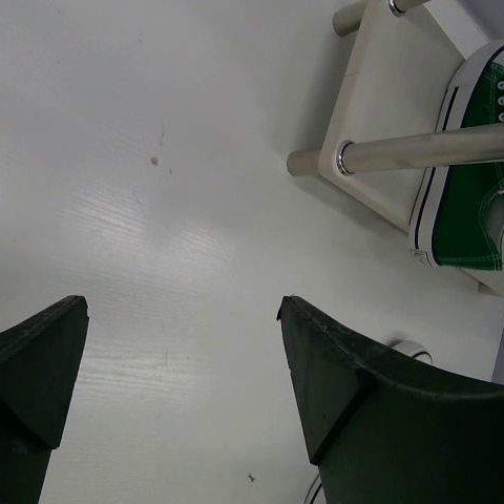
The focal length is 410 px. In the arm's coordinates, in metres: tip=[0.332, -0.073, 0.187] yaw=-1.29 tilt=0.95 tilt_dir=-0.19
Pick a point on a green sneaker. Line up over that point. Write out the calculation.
Green sneaker: pixel (465, 202)
Where the gripper would land: (60, 265)
Error right in the image ≈ 0.358 m
Error up in the image ≈ 0.049 m
Image right, in the arm's axes = (cos(yaw), sin(yaw)) = (cos(-1.29), sin(-1.29)) = (0.277, -0.961)
Image up, in the arm's axes = (-sin(yaw), cos(yaw)) = (0.961, 0.277)
Move = error right × image right + error up × image up = 0.358 × (0.277, -0.961) + 0.049 × (0.961, 0.277) = (0.146, -0.330) m
Goal = tip + move = (0.332, -0.073) + (0.146, -0.330) = (0.478, -0.403) m
Length of the move = √(0.146² + (-0.330)²) = 0.361 m
Lined up before the move (within 0.02 m)? 0.361 ≥ 0.02, so no
